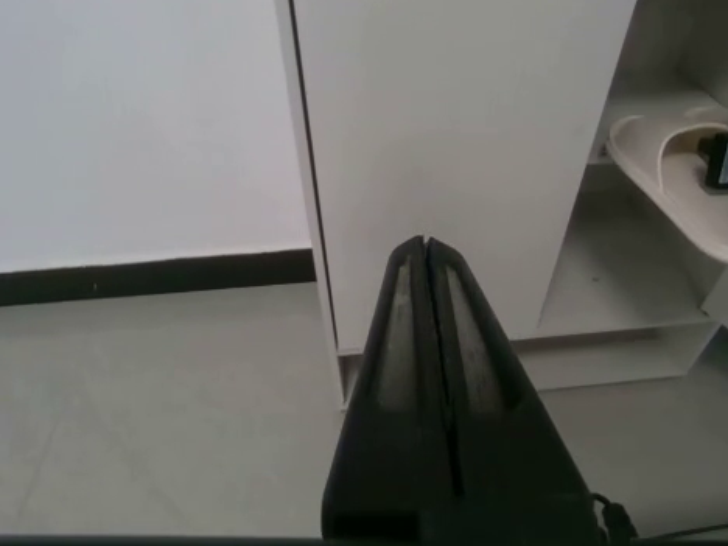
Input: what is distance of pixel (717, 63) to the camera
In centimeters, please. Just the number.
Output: 58.3
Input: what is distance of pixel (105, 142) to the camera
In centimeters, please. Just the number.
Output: 68.2
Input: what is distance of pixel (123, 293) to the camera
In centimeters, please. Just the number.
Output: 83.7
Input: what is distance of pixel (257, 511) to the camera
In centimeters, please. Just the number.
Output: 63.1
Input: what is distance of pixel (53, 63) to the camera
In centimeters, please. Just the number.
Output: 61.3
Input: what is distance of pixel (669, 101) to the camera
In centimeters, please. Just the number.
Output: 58.4
